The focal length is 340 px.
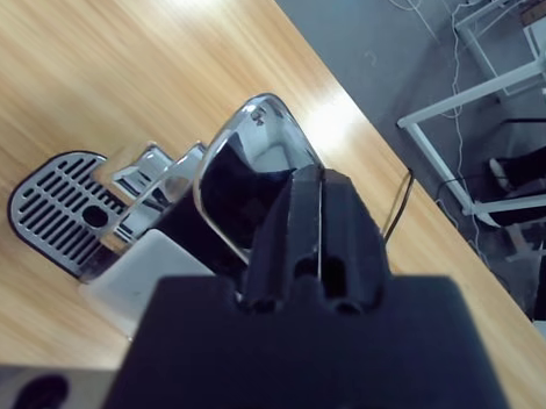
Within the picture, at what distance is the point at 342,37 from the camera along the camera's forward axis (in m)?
1.678

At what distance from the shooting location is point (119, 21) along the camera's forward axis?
1.118 ft

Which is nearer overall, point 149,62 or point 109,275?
point 109,275

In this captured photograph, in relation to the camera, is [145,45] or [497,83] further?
[497,83]

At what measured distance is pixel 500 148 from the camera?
2524 mm

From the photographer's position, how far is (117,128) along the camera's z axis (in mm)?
325

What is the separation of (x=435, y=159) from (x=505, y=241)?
0.901 metres

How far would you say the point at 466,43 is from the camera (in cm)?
246.2

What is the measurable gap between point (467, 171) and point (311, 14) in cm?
142.3

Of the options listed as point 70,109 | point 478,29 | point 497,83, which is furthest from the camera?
point 478,29

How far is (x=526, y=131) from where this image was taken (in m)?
2.864

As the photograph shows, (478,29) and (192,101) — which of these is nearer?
(192,101)

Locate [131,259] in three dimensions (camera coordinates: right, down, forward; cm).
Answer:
(-5.2, 2.1, 13.5)

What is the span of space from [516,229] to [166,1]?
241.2 centimetres

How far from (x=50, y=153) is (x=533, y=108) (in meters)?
3.744

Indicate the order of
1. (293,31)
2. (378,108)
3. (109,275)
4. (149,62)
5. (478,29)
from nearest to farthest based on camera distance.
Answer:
(109,275) → (149,62) → (293,31) → (378,108) → (478,29)

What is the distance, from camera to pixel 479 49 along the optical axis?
248.8cm

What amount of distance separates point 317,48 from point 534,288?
7.455 feet

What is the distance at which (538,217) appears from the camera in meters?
1.955

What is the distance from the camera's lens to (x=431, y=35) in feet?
7.179

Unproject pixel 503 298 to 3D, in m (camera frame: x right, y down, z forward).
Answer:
(0.462, 0.188, 0.658)

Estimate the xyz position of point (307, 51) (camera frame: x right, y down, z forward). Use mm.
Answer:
(47, -212, 471)

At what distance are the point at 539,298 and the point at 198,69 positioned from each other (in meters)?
2.868
